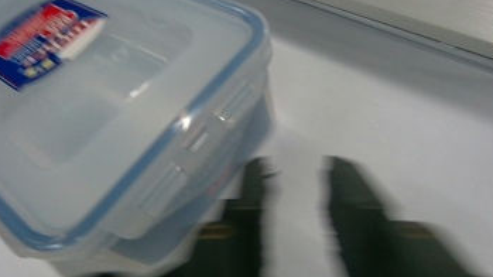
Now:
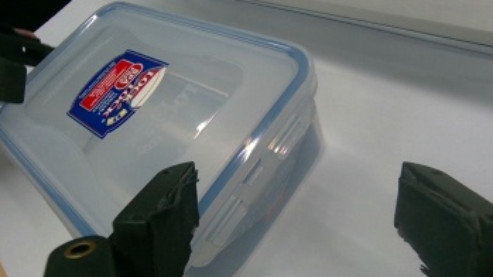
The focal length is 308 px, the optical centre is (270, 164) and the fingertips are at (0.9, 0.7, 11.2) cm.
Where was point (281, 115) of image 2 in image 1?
[230, 80]
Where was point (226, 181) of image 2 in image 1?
[165, 147]
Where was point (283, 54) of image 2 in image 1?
[237, 17]
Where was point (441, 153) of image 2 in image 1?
[386, 138]
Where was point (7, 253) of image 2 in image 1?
out of view
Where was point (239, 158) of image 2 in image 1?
[180, 124]
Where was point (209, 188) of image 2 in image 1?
[145, 153]
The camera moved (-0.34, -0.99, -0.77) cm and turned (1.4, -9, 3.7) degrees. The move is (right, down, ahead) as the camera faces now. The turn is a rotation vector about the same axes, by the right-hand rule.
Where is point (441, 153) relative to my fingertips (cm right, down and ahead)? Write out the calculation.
In image 1: (386, 138)
Lens distortion: small
Corrected for the turn = (386, 138) rotated by (-1.4, 9, -3.7) degrees = (443, 134)
Disparity in y = 134 - 153 = -19 px
Pixels from centre = 134 - 164 = -30 px
Depth = (focal length * move down - pixels from centre * move ahead) / disparity = (308 * (-0.99) - (-30) * (-0.77)) / (-19) = (-304.92 - 23.1) / (-19) = -328.02 / (-19) = 17.3 cm
Right of the camera = (x - centre x) * depth / focal length = (441 - 270) * 17.3 / 308 = 9.6 cm
Down from the camera = (y - centre y) * depth / focal length = (153 - 164) * 17.3 / 308 = -0.6 cm
Offset = (right, down, depth) - fingertips = (9.6, -0.6, 17.3) - (0.9, 0.7, 11.2) = (8.7, -1.3, 6.1) cm
Between the fingers? no
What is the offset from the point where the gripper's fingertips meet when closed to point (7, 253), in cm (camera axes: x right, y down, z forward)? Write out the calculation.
In image 1: out of view, so can't triangulate
Estimated depth: about 23.3 cm
Right of the camera: about -20.1 cm
Down from the camera: about 6.8 cm
Offset = (right, down, depth) - fingertips = (-20.1, 6.8, 23.3) - (0.9, 0.7, 11.2) = (-21.0, 6.1, 12.1) cm
Between the fingers? no
